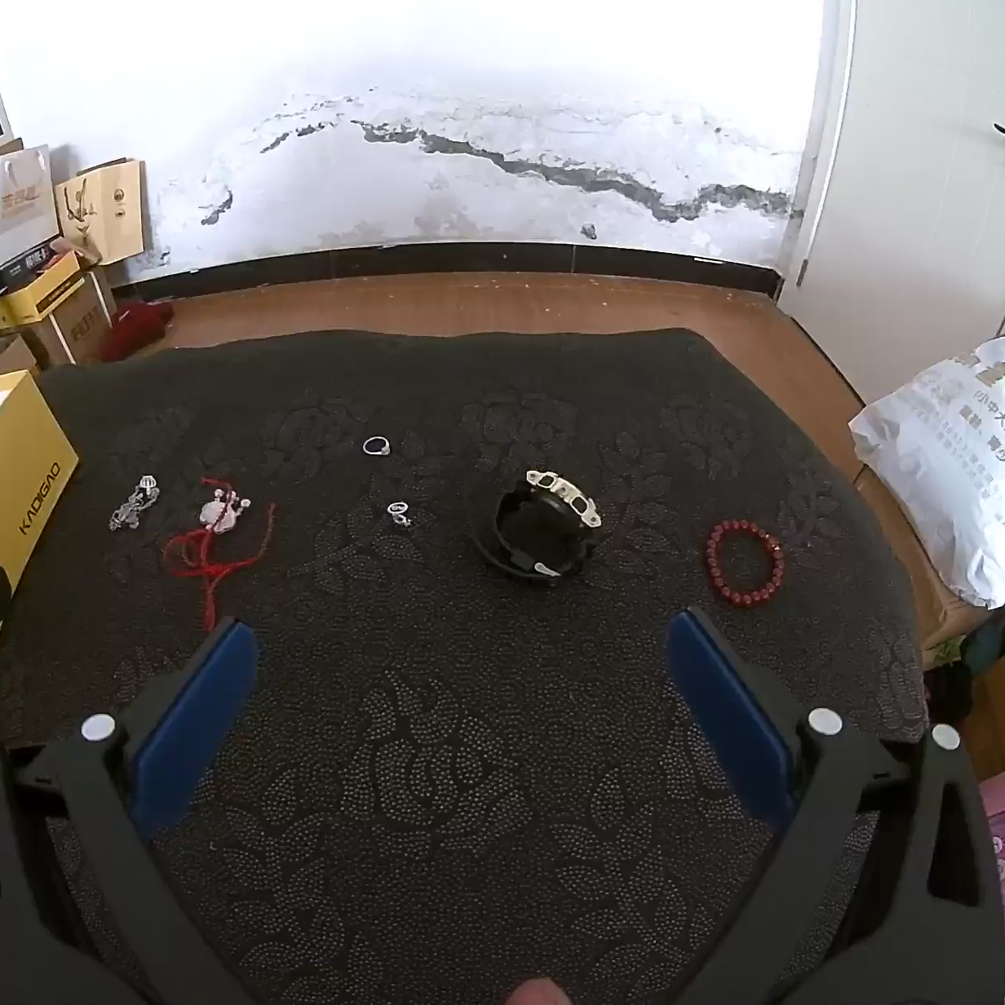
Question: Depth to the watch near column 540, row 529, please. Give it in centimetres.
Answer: About 29.3 centimetres from the camera.

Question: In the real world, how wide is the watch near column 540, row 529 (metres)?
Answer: Around 0.063 metres, I'd say.

